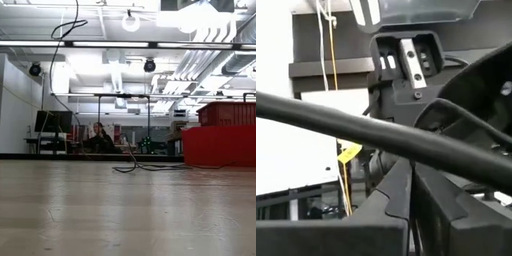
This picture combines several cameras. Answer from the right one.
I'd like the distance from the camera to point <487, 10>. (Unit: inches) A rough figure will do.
125in, roughly.
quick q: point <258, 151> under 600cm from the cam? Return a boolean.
true
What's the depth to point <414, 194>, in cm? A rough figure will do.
9cm from the camera.
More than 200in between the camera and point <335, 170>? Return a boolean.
false
